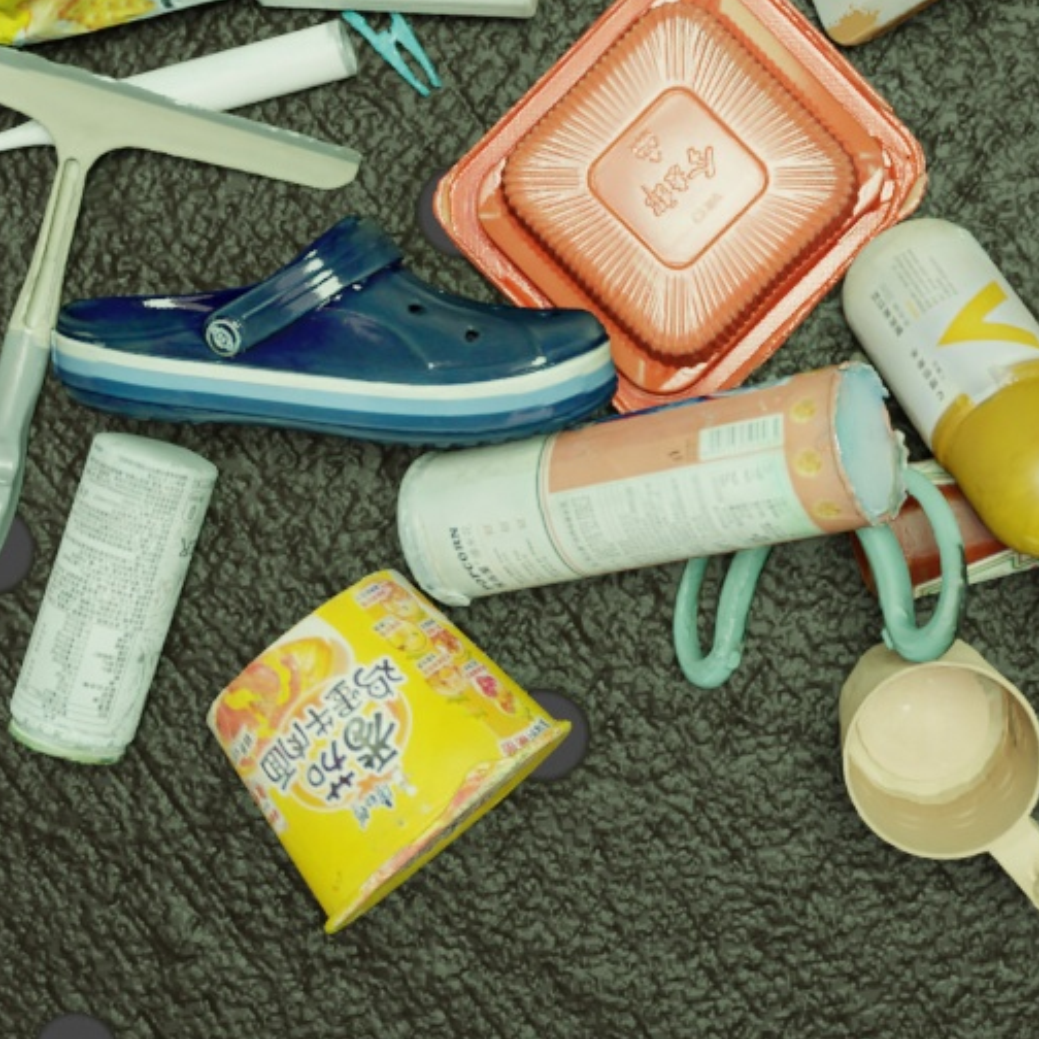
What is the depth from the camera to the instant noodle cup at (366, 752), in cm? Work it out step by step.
Opposite edges: (324, 926), (567, 724)
Actual span across the view ≈ 14.1 cm
Apparent span = sqrt((567 - 324)^2 + (926 - 724)^2) = 316 px
Focal length ≈ 1890 px
Depth = focal length * actual span / apparent span = 1890 * 14.1 / 316 = 84.3 cm
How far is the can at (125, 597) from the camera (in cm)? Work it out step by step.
Opposite edges: (160, 440), (60, 758)
Actual span across the view ≈ 15.4 cm
Apparent span = sqrt((160 - 60)^2 + (758 - 440)^2) = 333 px
Depth = focal length * actual span / apparent span = 1890 * 15.4 / 333 = 87.4 cm
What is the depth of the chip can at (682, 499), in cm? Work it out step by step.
Opposite edges: (398, 541), (898, 441)
Actual span across the view ≈ 21.8 cm
Apparent span = sqrt((898 - 398)^2 + (541 - 441)^2) = 510 px
Depth = focal length * actual span / apparent span = 1890 * 21.8 / 510 = 80.8 cm
